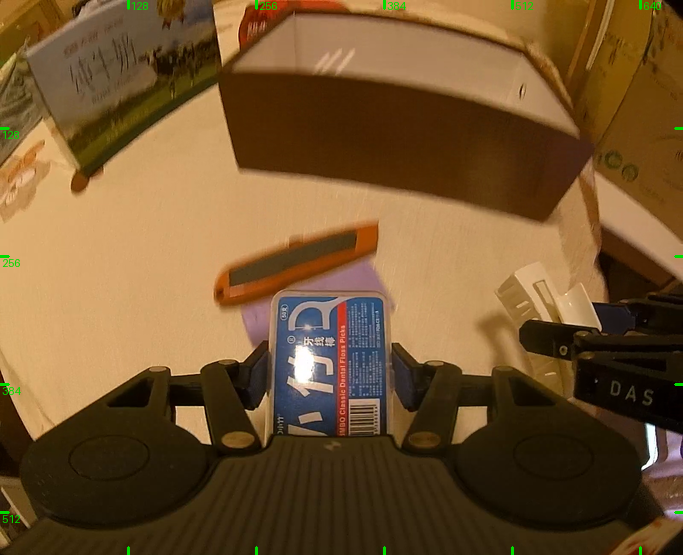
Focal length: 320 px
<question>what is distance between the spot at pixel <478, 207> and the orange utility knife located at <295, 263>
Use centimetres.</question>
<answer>Estimated: 19.5 centimetres.</answer>
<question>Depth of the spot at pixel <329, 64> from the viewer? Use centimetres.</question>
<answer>The spot at pixel <329, 64> sits about 40.6 centimetres away.</answer>
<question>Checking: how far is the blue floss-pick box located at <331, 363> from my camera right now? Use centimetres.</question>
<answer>The blue floss-pick box located at <331, 363> sits about 12.5 centimetres away.</answer>
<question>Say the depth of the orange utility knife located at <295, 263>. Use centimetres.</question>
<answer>It's 24.2 centimetres away.</answer>
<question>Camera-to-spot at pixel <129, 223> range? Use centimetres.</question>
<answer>Roughly 28.1 centimetres.</answer>
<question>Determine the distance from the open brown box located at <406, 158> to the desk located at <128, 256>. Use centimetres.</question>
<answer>I get 27.5 centimetres.</answer>
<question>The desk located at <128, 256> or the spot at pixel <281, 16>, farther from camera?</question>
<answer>The farther one is the spot at pixel <281, 16>.</answer>
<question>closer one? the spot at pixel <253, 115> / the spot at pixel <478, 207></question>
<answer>Should be the spot at pixel <253, 115>.</answer>
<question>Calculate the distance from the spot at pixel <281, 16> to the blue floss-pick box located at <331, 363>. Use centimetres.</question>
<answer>About 41.8 centimetres apart.</answer>
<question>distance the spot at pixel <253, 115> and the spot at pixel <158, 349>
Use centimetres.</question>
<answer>21.2 centimetres</answer>
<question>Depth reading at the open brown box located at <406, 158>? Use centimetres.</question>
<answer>It's roughly 26.6 centimetres from the lens.</answer>
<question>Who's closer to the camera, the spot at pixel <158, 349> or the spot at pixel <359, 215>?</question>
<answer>The spot at pixel <158, 349> is nearer.</answer>
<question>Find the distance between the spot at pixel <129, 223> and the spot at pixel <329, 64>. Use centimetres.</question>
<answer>Just about 35.6 centimetres.</answer>
